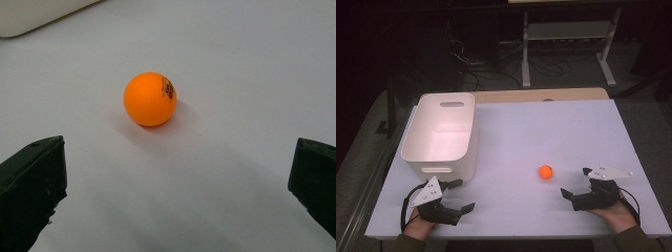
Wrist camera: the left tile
In reality, the ball at (151,100) is 39 millimeters wide.
The ball at (151,100) lies at roughly 156 millimeters from the camera.
